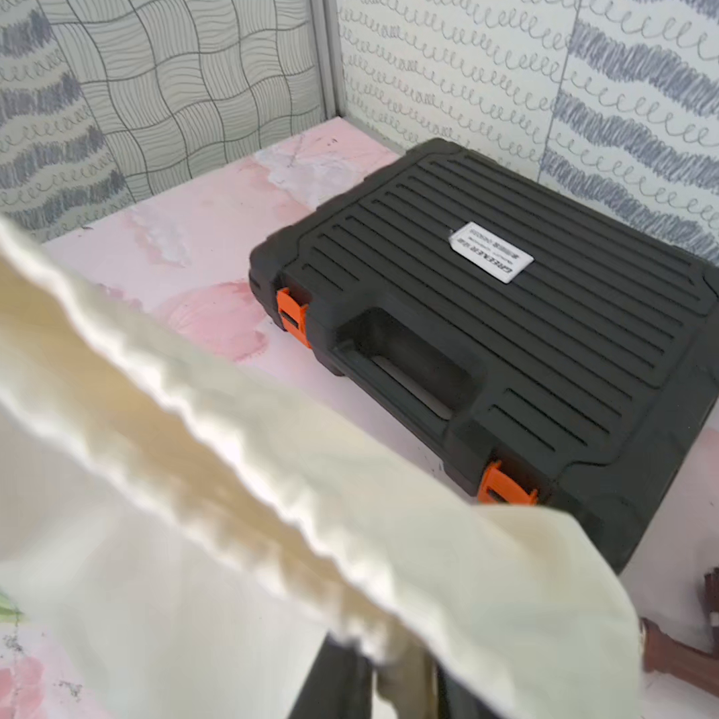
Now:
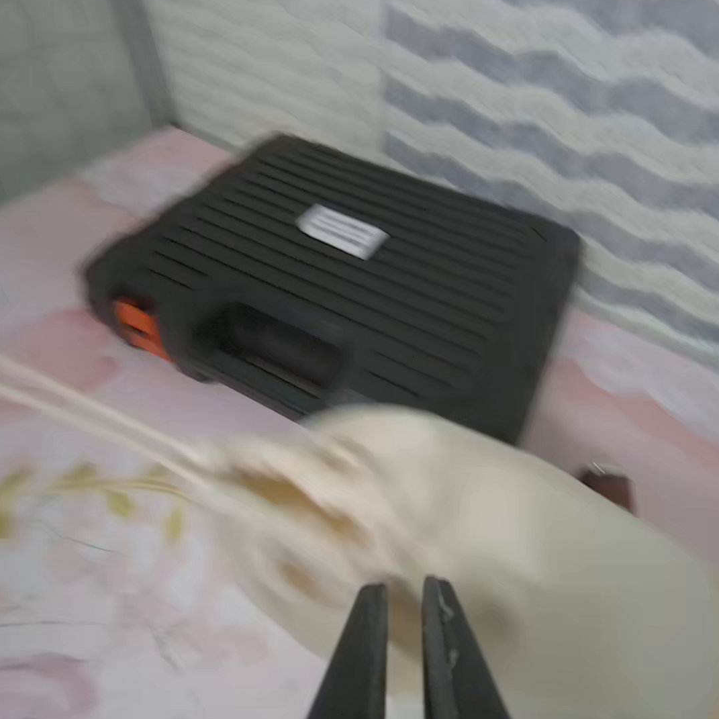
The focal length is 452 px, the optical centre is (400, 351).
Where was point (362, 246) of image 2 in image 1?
[511, 271]
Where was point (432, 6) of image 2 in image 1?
[629, 22]
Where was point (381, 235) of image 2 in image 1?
[531, 262]
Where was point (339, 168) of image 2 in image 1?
[494, 182]
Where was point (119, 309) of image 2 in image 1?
[278, 297]
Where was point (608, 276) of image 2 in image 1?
out of view
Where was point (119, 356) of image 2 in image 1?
[269, 333]
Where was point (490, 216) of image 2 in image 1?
[653, 257]
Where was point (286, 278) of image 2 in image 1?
[430, 293]
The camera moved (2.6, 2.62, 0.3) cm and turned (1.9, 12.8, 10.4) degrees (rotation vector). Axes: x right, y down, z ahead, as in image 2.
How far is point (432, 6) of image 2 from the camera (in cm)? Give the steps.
Same point in image 1: (629, 22)
Lens distortion: small, but non-square pixels can throw off triangulation
Estimated depth ≈ 41.0 cm
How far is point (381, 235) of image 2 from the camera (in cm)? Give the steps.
Same point in image 1: (531, 262)
Lens distortion: small, but non-square pixels can throw off triangulation
Estimated depth ≈ 40.0 cm
